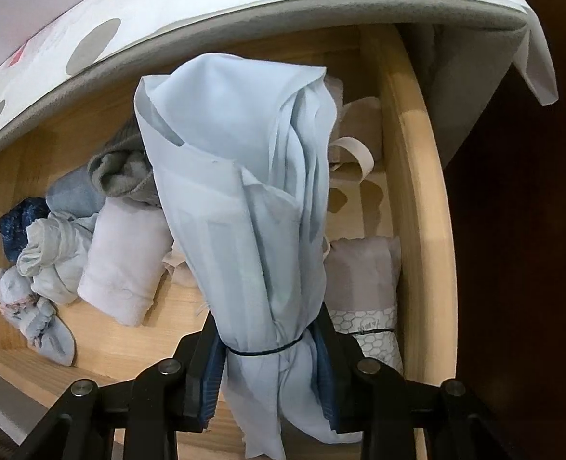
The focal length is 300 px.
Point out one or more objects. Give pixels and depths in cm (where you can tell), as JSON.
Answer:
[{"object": "pale blue banded roll", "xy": [241, 216], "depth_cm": 7.1}, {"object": "wooden drawer", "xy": [419, 177]}]

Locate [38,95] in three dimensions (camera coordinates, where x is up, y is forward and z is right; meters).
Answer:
(0.063, 0.091, -0.112)

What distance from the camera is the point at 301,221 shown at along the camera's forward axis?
0.082 meters

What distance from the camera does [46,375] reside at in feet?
0.533

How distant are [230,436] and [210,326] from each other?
9.3cm

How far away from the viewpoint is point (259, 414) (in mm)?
91

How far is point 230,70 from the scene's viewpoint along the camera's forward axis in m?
0.078

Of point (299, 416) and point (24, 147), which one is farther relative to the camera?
point (24, 147)

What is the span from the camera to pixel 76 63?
0.277ft

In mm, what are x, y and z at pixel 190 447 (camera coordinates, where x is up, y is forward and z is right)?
(-114, 119, -47)

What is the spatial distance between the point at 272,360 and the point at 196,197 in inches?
2.13

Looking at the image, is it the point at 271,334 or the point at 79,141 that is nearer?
the point at 271,334

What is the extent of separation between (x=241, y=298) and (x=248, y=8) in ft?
0.295

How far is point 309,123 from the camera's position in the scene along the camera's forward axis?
8.1 centimetres

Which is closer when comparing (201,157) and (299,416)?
(201,157)

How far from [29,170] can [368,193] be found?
358mm

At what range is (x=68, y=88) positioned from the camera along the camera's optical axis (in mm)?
92

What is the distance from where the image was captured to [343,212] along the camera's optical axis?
18.5 cm
